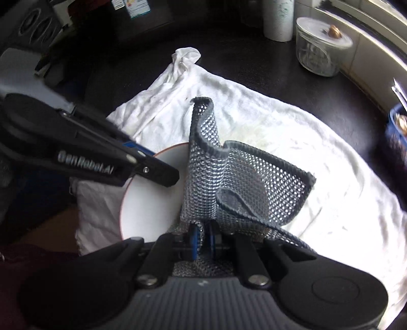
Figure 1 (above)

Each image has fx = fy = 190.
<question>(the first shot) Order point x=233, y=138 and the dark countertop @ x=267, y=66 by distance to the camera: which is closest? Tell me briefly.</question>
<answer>Point x=233, y=138.</answer>
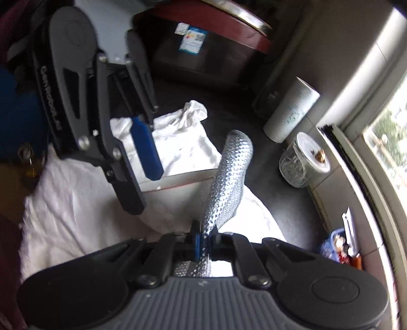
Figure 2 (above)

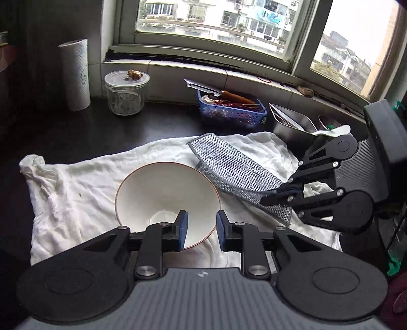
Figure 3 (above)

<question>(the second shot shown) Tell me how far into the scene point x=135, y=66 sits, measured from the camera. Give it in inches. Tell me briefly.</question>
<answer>Depth: 5.2 inches.</answer>
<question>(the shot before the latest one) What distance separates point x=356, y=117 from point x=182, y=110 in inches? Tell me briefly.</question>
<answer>About 17.9 inches.</answer>
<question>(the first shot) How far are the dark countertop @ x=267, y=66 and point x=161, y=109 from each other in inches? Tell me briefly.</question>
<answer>It's about 7.9 inches.</answer>
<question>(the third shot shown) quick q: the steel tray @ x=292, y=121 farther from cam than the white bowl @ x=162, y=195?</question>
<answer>yes</answer>
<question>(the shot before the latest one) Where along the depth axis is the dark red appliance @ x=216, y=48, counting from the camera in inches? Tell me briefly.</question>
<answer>Its depth is about 14.6 inches.</answer>
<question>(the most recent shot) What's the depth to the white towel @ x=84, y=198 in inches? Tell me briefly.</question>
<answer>Approximately 9.4 inches.</answer>
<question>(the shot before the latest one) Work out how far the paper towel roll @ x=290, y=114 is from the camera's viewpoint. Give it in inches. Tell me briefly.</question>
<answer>The paper towel roll @ x=290, y=114 sits about 16.3 inches away.</answer>
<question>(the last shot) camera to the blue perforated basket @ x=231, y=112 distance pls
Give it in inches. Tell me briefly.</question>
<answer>The depth is 15.9 inches.</answer>
